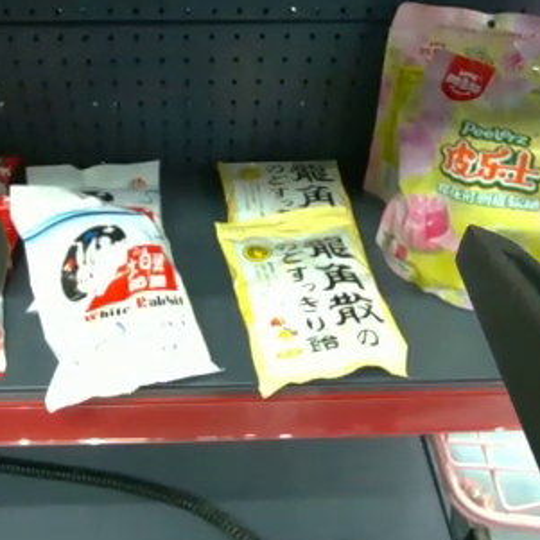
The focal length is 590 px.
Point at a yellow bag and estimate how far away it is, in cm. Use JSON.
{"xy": [311, 295], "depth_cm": 48.6}
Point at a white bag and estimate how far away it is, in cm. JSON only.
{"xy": [104, 286], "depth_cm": 46.2}
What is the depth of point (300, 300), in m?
0.48
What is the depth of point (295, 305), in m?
0.48
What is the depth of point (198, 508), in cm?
72.3
